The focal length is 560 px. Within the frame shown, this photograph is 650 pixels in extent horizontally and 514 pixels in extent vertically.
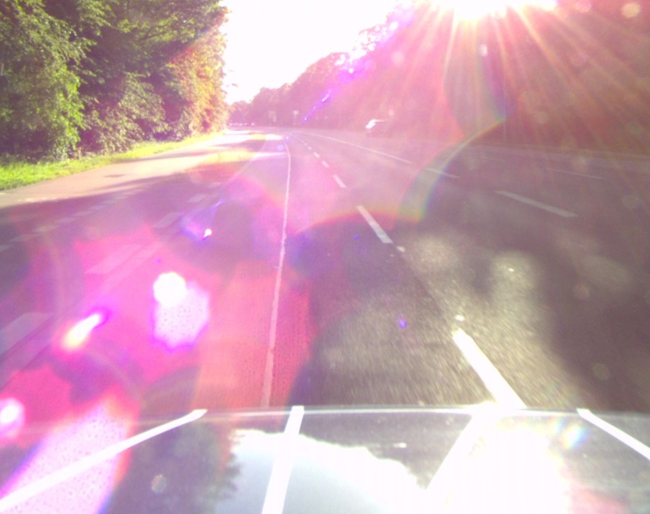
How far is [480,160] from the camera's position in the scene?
2048 centimetres

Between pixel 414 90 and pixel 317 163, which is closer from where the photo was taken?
pixel 317 163

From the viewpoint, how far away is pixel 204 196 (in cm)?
1312

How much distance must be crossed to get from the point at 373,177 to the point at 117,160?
12.1 metres

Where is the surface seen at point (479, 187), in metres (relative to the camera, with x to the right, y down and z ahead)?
(3.52, -1.62, 13.02)

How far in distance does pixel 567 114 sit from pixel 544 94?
302 cm

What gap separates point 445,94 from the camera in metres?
51.5

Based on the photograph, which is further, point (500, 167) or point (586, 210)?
point (500, 167)

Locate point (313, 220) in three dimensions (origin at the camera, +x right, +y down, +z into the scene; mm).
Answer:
(-226, -631, 9567)

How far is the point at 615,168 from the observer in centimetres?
1640

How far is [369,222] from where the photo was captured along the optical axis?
918 centimetres

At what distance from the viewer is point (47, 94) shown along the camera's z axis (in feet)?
56.8

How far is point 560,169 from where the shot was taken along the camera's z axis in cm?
1691

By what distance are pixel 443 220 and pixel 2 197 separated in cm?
1006

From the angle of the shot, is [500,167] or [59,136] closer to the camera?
[500,167]

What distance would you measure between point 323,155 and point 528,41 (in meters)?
18.2

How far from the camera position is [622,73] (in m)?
23.8

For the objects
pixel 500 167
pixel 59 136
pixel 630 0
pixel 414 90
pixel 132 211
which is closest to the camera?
pixel 132 211

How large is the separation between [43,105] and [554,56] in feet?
88.3

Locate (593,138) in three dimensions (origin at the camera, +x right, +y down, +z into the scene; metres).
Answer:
(14.15, -6.29, 29.61)

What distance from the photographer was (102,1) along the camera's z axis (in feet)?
79.2

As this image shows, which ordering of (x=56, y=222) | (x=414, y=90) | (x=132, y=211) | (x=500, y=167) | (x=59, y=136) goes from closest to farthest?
(x=56, y=222) → (x=132, y=211) → (x=500, y=167) → (x=59, y=136) → (x=414, y=90)

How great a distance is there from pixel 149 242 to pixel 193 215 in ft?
7.50
